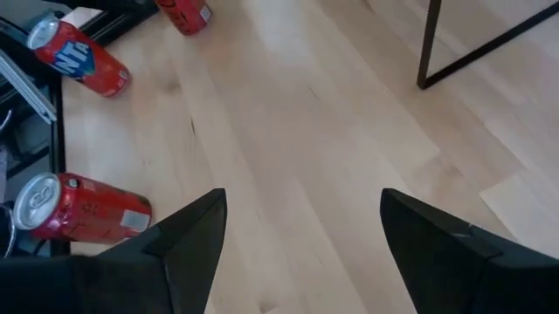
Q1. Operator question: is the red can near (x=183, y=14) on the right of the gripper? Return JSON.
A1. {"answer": false}

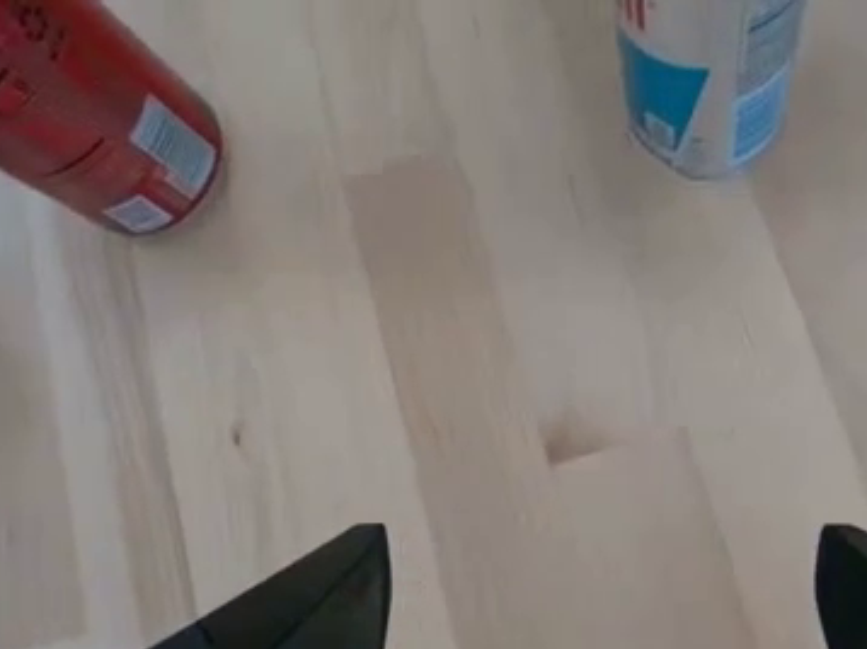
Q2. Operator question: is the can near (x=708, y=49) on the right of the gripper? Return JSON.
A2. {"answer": true}

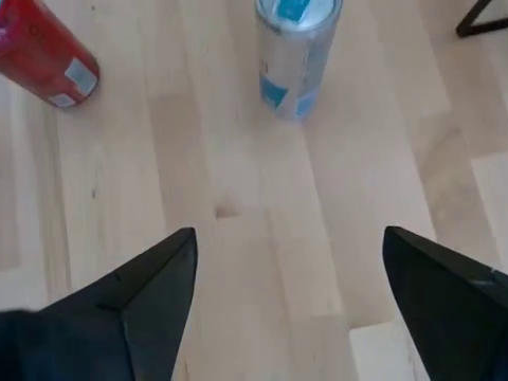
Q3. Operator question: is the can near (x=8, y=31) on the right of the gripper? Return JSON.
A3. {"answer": false}

